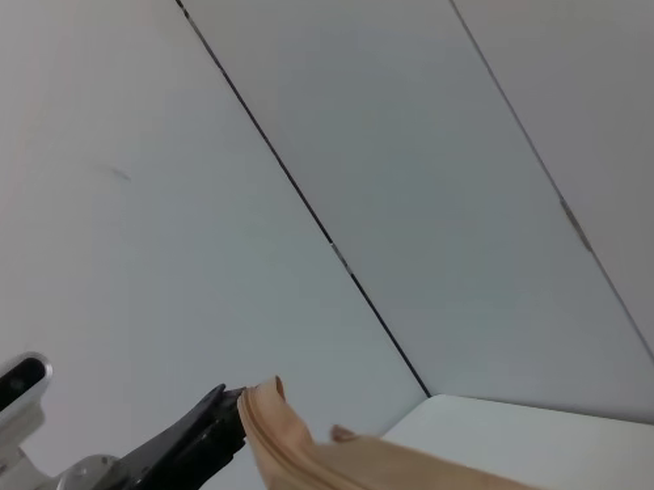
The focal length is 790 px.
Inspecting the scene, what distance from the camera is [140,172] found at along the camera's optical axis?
88.0cm

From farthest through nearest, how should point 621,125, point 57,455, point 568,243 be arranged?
1. point 57,455
2. point 568,243
3. point 621,125

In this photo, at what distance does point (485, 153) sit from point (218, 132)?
1.234 ft

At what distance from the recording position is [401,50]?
2.164 ft

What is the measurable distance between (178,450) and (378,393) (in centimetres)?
55.9

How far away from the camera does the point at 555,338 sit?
2.315 feet

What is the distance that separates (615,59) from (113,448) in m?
0.627

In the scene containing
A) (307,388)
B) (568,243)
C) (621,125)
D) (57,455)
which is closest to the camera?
(621,125)

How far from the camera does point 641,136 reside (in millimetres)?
506

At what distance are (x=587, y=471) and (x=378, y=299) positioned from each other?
14.37 inches

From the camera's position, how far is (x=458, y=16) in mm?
584

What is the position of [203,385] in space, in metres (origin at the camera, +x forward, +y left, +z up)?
(0.884, 0.136, -0.156)

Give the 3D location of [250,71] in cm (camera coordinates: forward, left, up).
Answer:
(90.1, 8.5, 19.5)

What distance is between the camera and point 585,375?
2.291ft

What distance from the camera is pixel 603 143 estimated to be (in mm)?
535

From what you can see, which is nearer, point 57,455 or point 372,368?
point 57,455

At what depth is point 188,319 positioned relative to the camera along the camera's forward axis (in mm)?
885

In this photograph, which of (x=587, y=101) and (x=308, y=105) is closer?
(x=587, y=101)

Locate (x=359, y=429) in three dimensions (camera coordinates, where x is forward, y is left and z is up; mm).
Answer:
(943, -39, -220)

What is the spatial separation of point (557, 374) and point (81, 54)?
0.590 meters

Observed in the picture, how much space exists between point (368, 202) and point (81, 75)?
1.089 feet

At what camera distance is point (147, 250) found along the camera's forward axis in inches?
34.43
